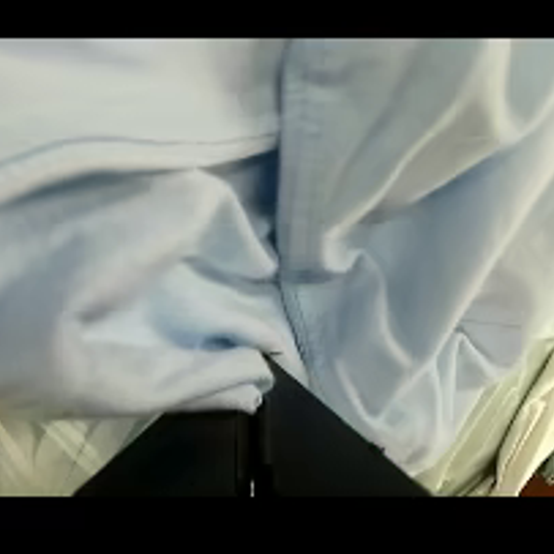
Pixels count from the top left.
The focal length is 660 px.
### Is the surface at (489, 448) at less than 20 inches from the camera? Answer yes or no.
no

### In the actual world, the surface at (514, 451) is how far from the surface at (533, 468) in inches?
2.4 inches

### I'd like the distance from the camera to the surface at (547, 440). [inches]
32.0 inches

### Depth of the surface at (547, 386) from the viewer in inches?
29.4 inches

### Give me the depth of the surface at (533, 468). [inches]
32.1 inches

